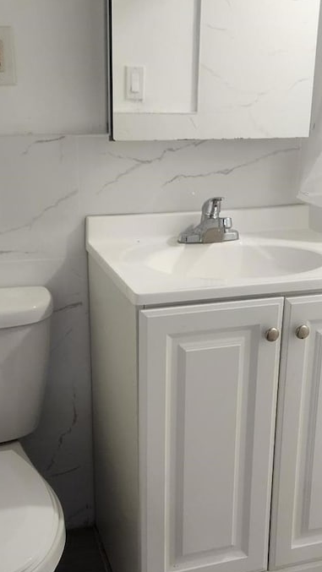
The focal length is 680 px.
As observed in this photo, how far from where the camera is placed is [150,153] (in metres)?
1.75

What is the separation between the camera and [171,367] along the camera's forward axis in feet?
4.55

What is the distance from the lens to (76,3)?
1607 mm

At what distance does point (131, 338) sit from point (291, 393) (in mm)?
388

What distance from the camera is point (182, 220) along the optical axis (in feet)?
5.91

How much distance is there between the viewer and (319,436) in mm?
1552

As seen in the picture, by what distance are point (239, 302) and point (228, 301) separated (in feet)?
0.08

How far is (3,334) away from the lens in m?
1.56

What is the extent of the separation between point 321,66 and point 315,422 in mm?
907

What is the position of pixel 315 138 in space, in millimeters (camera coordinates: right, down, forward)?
(382, -365, 1673)

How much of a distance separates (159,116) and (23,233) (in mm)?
450

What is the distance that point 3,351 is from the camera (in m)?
1.57

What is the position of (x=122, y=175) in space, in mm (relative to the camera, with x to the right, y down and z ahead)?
(-100, -285, 1739)

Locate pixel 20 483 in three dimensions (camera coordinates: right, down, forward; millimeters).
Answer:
(-307, 432, 1472)

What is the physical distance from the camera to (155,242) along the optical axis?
1745 millimetres

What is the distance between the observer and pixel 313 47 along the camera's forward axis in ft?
5.75

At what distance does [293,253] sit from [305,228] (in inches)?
9.0

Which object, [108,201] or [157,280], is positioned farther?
[108,201]

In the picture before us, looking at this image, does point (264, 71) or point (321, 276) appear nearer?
point (321, 276)

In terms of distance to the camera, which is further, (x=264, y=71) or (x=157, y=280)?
(x=264, y=71)

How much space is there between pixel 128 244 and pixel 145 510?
25.4 inches
